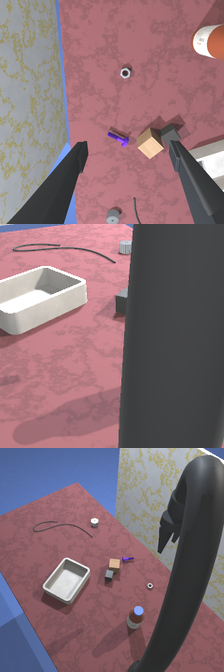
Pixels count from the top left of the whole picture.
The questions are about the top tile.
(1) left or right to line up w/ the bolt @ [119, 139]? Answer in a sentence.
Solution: Relative to my fingers, the bolt @ [119, 139] is on my left.
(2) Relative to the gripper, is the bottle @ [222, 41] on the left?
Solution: no
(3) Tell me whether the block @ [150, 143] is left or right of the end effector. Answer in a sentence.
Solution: From the hand's current position, the block @ [150, 143] is to the right.
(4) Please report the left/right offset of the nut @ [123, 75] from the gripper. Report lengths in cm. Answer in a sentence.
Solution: To be in line with the nut @ [123, 75], the fingertips should slide 1.1cm left.
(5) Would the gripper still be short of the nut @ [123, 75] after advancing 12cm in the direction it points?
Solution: yes
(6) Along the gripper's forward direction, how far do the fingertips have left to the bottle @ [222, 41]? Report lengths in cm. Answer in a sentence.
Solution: Ignoring sideways offset, the bottle @ [222, 41] is ahead of the fingertips along the approach axis by 16.8cm.
